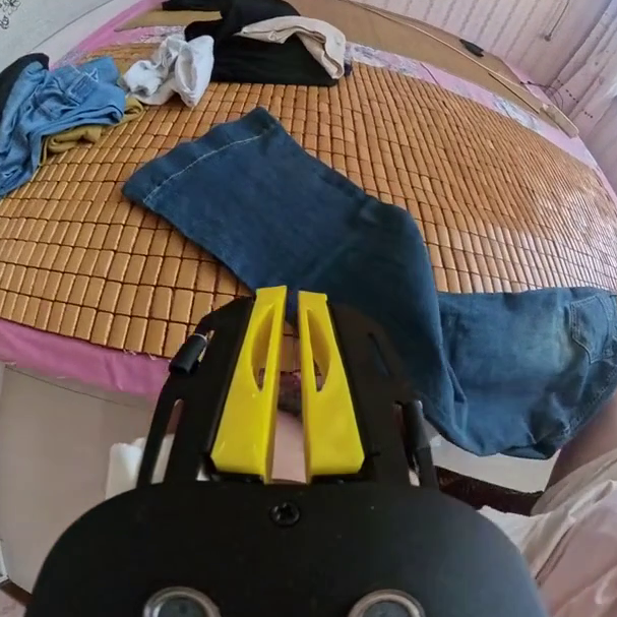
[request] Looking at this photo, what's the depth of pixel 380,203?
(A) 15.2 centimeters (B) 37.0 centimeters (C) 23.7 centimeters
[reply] (B) 37.0 centimeters
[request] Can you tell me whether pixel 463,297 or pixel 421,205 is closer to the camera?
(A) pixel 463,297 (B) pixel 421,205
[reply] (A) pixel 463,297
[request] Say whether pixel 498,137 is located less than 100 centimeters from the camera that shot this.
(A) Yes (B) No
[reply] (A) Yes
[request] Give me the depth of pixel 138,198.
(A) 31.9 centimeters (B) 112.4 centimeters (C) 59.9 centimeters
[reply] (A) 31.9 centimeters
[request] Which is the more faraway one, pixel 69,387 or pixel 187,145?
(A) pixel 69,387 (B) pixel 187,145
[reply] (A) pixel 69,387
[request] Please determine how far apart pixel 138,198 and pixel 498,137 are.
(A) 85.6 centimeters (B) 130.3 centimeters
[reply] (A) 85.6 centimeters
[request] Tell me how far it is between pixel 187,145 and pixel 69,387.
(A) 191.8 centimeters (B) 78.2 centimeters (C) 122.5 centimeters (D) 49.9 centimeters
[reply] (B) 78.2 centimeters
